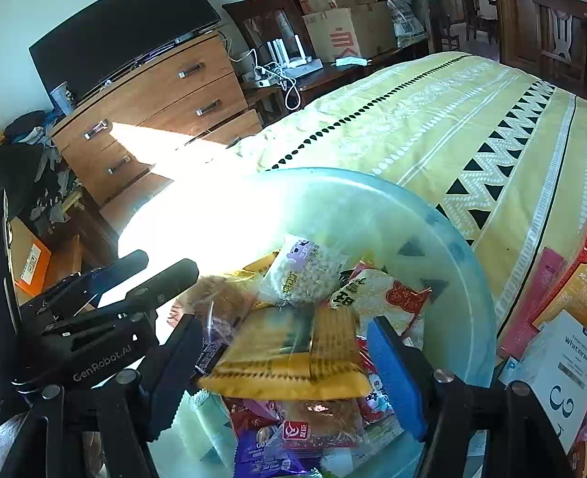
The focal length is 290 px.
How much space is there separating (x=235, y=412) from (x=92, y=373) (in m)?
0.158

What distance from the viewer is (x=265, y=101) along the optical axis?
1.202 metres

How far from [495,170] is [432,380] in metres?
0.477

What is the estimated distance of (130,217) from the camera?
103.0 cm

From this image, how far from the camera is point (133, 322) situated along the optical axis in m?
0.109

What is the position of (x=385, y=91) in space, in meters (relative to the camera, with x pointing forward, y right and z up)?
(0.668, 0.251, 0.399)

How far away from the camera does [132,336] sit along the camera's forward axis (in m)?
0.108

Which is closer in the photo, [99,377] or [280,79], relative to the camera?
[99,377]

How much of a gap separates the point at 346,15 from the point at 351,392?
61.34 inches

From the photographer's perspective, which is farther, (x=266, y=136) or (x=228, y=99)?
(x=228, y=99)

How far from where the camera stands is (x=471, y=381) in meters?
0.136

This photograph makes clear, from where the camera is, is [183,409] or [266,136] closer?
[183,409]

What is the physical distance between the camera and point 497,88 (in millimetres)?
588

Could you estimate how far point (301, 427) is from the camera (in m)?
0.154

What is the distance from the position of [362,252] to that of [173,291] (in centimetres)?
21.0

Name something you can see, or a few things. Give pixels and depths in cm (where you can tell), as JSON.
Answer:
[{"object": "blurred yellow-orange packet", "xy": [291, 359]}, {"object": "white card", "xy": [564, 369]}, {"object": "yellow patterned bedspread", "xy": [449, 123], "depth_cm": 50.8}, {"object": "clear blue-tinted bowl", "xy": [463, 262]}]

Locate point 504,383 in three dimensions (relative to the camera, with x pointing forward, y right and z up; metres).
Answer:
(0.164, 0.176, -0.117)

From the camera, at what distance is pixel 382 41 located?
128.0 cm
